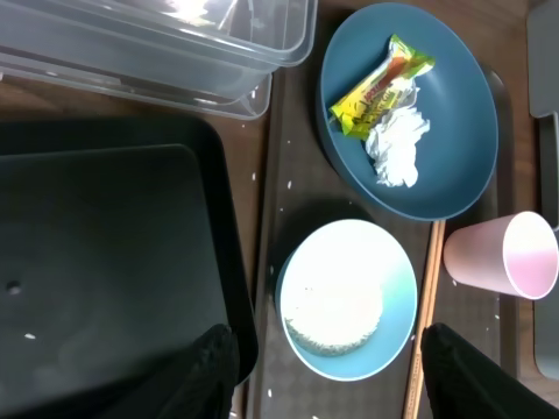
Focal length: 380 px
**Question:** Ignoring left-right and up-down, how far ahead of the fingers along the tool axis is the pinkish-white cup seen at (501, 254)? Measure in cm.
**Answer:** 19.8 cm

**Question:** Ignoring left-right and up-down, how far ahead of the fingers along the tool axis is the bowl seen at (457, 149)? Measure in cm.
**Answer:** 31.3 cm

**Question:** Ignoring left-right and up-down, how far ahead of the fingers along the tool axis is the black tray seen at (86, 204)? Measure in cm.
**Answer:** 16.0 cm

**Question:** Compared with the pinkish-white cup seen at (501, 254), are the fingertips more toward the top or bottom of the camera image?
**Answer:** bottom

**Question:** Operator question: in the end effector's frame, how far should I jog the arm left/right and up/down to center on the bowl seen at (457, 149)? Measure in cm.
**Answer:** 13.7 cm right, 4.5 cm down

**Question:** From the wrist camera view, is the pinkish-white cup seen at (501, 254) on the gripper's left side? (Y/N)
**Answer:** N

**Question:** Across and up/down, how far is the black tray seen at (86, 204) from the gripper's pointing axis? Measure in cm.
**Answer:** 16.3 cm left, 3.7 cm down

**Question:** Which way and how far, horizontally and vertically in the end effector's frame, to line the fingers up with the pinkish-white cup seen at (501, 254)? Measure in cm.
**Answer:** 14.8 cm right, 10.1 cm down

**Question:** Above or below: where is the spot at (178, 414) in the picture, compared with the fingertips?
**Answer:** below

